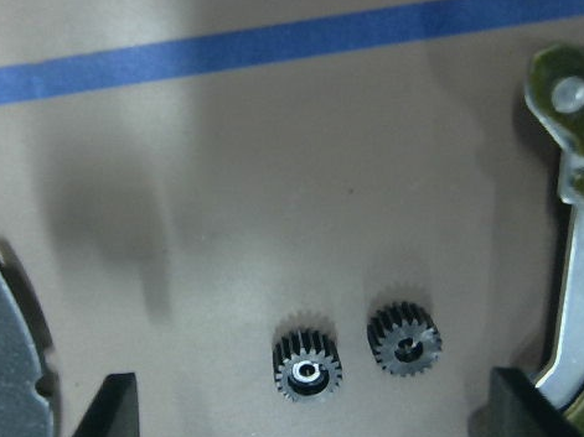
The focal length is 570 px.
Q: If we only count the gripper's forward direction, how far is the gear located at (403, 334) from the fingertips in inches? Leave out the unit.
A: 0.7
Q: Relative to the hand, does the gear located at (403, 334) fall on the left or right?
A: right
